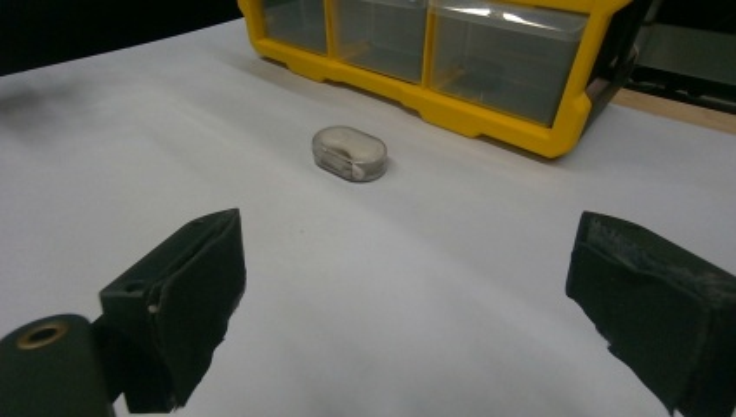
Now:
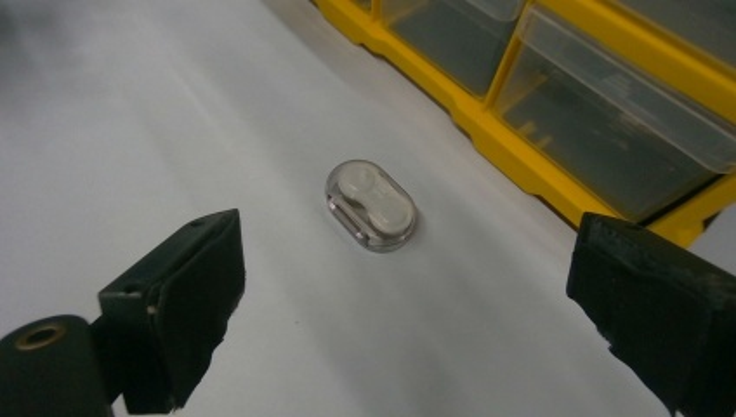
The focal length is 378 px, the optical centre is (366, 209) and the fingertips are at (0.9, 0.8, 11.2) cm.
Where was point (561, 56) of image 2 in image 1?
[467, 10]
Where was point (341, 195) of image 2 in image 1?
[325, 146]
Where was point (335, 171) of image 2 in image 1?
[317, 135]
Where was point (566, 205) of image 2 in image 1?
[505, 131]
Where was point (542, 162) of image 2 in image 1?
[480, 109]
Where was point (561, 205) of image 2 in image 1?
[501, 133]
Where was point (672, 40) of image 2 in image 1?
out of view
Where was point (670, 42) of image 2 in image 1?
out of view
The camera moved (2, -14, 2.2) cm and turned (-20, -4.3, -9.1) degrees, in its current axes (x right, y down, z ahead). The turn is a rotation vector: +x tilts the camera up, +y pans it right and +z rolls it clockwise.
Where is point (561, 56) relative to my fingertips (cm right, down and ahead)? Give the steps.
In image 1: (467, 10)
Lens distortion: small
Without the rotation = (467, 10) rotated by (20, 4.3, 9.1) degrees = (589, -187)
Disparity in y = -187 - 56 = -243 px
Pixels from centre = -187 - 209 = -396 px
Depth = (focal length * move down - pixels from centre * move ahead) / disparity = (378 * (-14) - (-396) * 2.2) / (-243) = (-5292 - (-871.2)) / (-243) = -4420.8 / (-243) = 18.2 cm
Right of the camera = (x - centre x) * depth / focal length = (561 - 366) * 18.2 / 378 = 9.4 cm
Down from the camera = (y - centre y) * depth / focal length = (56 - 209) * 18.2 / 378 = -7.4 cm
Offset = (right, down, depth) - fingertips = (9.4, -7.4, 18.2) - (0.9, 0.8, 11.2) = (8.5, -8.2, 7.0) cm
Is that point where the fingertips would close? no
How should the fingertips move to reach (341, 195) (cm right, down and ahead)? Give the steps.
In image 1: (325, 146)
Lens distortion: small
Without the rotation = (325, 146) rotated by (20, 4.3, 9.1) degrees = (373, -8)
Disparity in y = -8 - 195 = -203 px
Pixels from centre = -8 - 209 = -217 px
Depth = (focal length * move down - pixels from centre * move ahead) / disparity = (378 * (-14) - (-217) * 2.2) / (-203) = (-5292 - (-477.4)) / (-203) = -4814.6 / (-203) = 23.7 cm
Right of the camera = (x - centre x) * depth / focal length = (341 - 366) * 23.7 / 378 = -1.6 cm
Down from the camera = (y - centre y) * depth / focal length = (195 - 209) * 23.7 / 378 = -0.9 cm
Offset = (right, down, depth) - fingertips = (-1.6, -0.9, 23.7) - (0.9, 0.8, 11.2) = (-2.5, -1.7, 12.5) cm
Is that point where the fingertips would close? no
